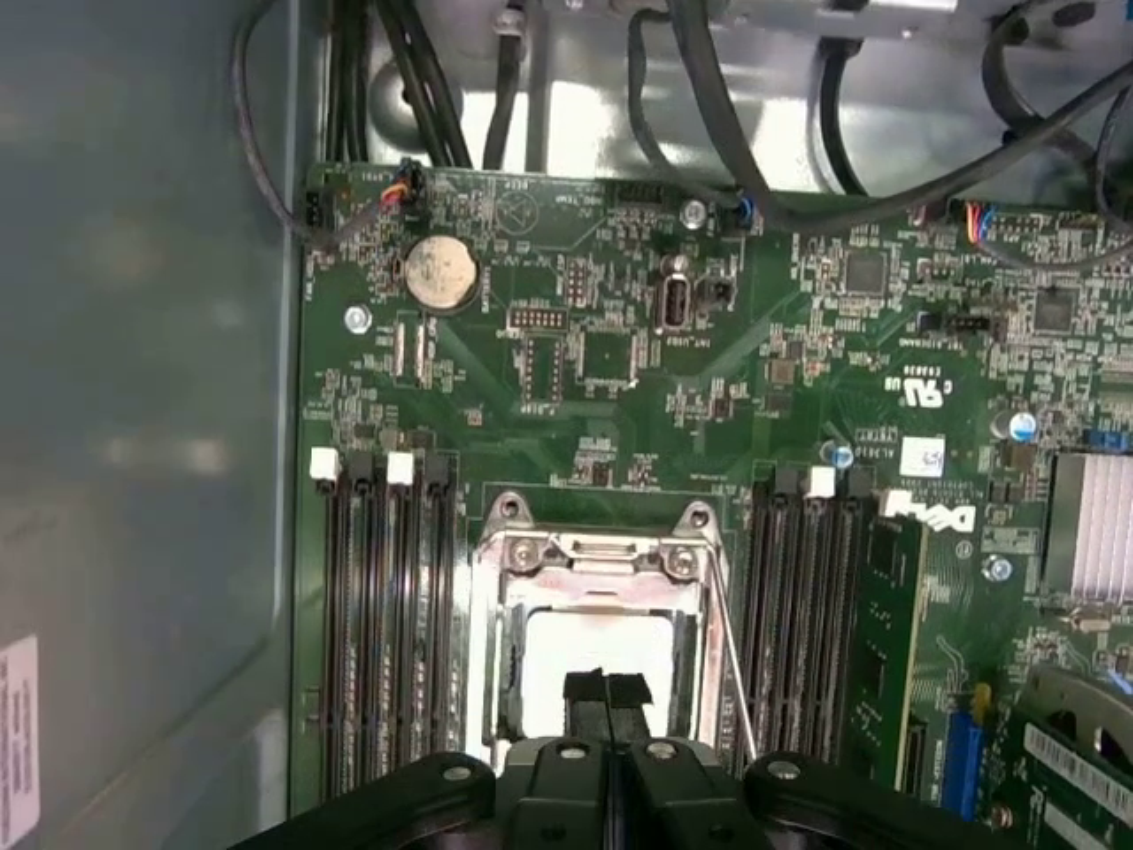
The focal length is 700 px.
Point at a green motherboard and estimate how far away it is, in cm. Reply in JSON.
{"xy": [599, 349], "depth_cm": 20.8}
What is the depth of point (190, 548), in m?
0.153
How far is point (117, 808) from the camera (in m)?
0.131
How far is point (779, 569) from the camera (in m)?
0.212
